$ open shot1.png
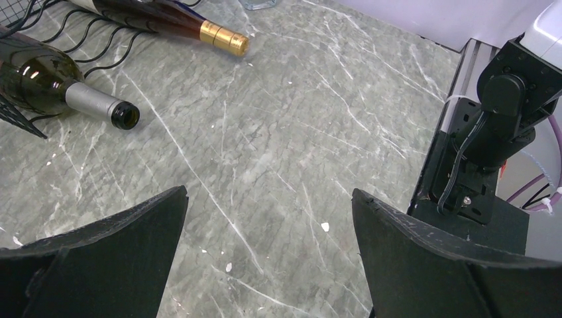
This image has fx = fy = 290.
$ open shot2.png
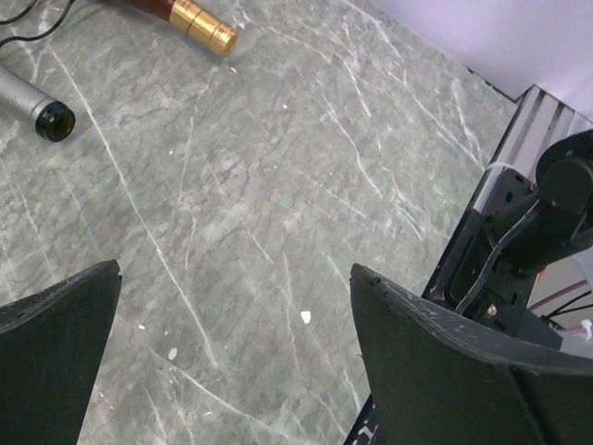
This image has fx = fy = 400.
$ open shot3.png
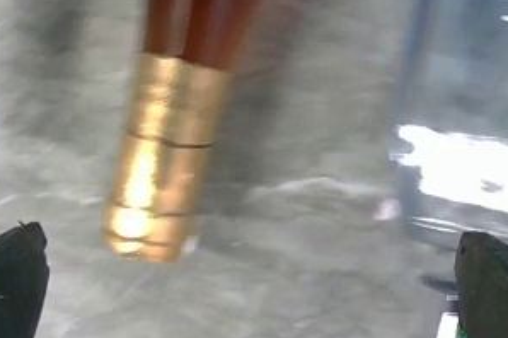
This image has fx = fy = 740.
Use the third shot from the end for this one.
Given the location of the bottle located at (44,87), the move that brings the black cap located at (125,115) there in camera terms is 8 cm left, 3 cm up and 0 cm back.
